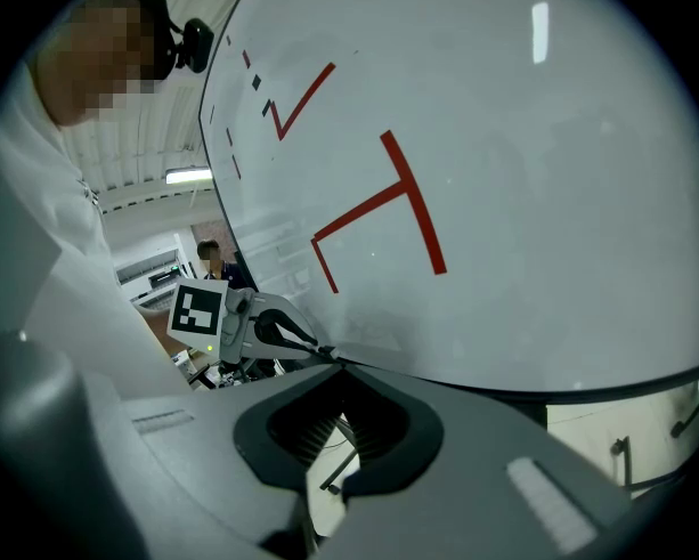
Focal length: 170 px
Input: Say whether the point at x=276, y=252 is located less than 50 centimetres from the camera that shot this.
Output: yes
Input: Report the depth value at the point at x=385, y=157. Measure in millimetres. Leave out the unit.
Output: 120
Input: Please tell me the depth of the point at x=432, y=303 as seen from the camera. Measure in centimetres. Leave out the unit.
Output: 15.0
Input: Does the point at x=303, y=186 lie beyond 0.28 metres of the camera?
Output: no
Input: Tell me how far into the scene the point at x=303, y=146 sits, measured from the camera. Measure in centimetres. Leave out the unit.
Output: 16.3
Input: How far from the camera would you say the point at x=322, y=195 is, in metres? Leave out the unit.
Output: 0.179
